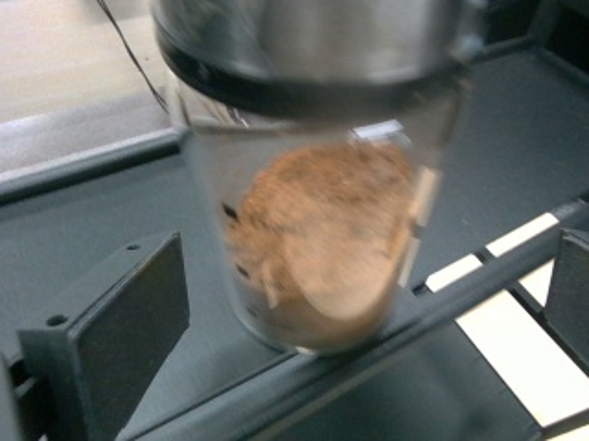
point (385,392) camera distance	406 millimetres
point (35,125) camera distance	1721 millimetres
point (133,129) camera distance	1721 millimetres
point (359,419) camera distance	390 millimetres
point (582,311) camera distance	81 millimetres
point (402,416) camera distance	391 millimetres
